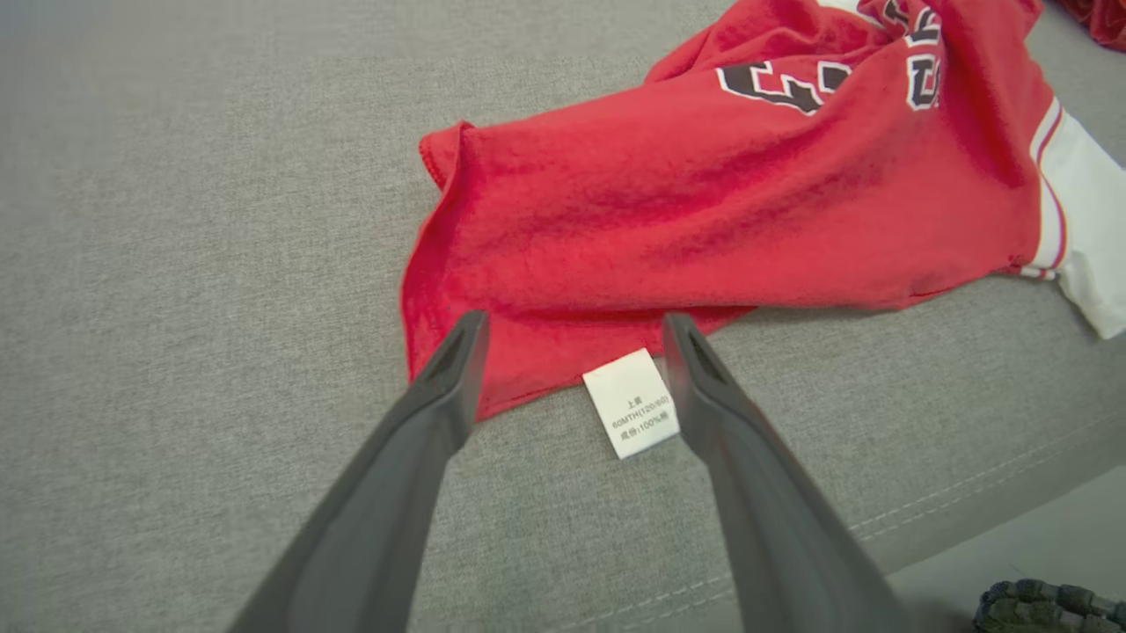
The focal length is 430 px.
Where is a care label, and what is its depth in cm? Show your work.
Position in the image: (630, 413)
Edge pixels: (615, 361), (652, 446)
Size in pixels = √((652 − 615)² + (446 − 361)²) = 93 px
Actual size ≈ 3.2 cm
Distance from the camera = focal length × actual size ÷ size in pixels = 430 × 3.2 ÷ 93 = 14.8 cm
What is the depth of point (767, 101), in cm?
18.1
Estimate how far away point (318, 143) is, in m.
0.21
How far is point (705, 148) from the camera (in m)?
0.16
